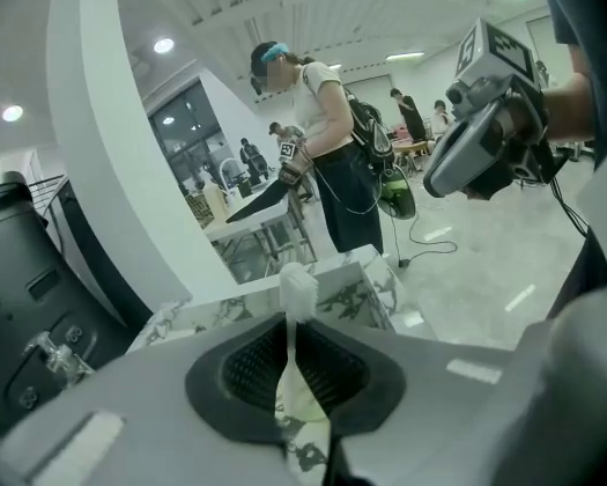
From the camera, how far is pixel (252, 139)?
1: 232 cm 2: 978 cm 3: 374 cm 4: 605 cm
3

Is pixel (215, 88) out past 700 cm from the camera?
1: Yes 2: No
2

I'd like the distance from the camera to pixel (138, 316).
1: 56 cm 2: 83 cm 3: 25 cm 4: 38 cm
1

